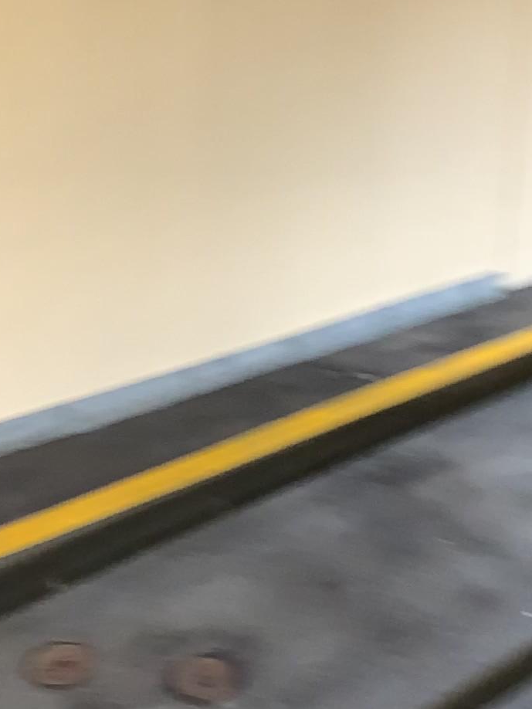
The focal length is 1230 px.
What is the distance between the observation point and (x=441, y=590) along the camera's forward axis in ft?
13.8

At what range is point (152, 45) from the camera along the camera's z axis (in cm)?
473

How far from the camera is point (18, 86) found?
4515 millimetres

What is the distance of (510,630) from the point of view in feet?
13.0

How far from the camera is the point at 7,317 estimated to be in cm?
482

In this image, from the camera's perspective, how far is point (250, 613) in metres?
4.07
